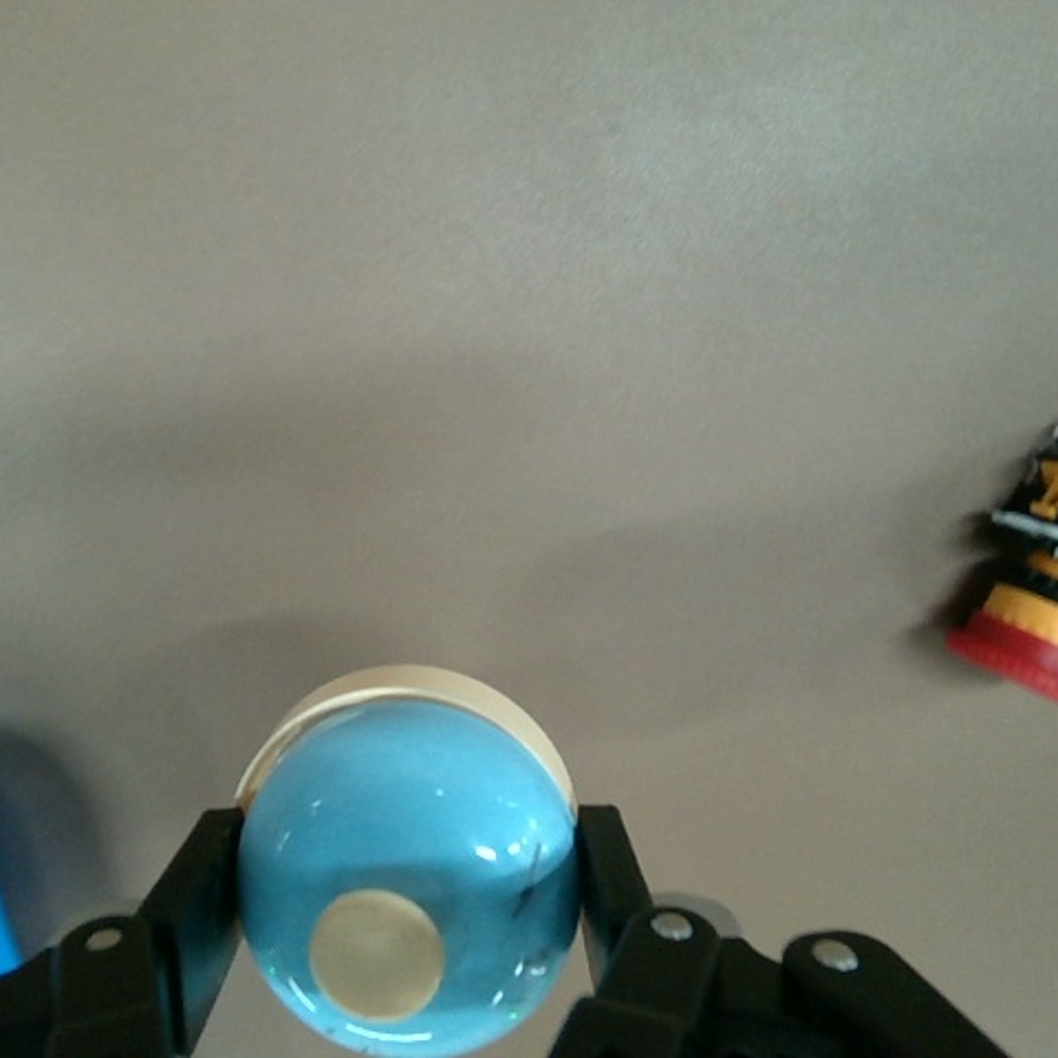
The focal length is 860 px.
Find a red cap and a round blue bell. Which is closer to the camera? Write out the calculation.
Red cap: at (1056, 574), depth: about 22.8 cm
Round blue bell: at (408, 878), depth: about 12.2 cm
Depths: 12.2 < 22.8
Closer to the camera: round blue bell
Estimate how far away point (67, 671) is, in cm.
24.7
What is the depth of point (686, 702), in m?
0.257
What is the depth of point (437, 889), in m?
0.122
